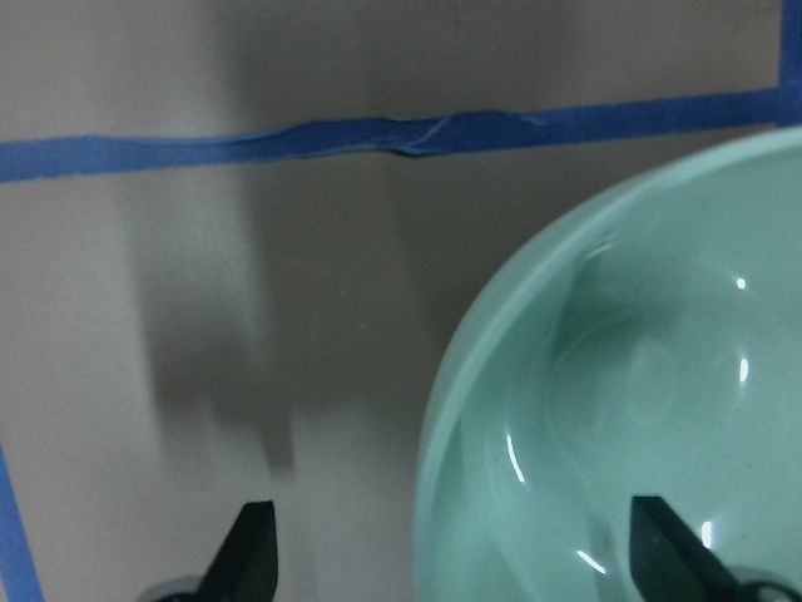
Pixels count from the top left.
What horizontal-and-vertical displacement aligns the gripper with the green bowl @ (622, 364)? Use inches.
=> right 2.1 in; up 1.5 in
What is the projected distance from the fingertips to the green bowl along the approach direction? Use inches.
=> 0.7 in
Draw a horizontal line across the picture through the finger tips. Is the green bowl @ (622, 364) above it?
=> yes
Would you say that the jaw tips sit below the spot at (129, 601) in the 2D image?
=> no
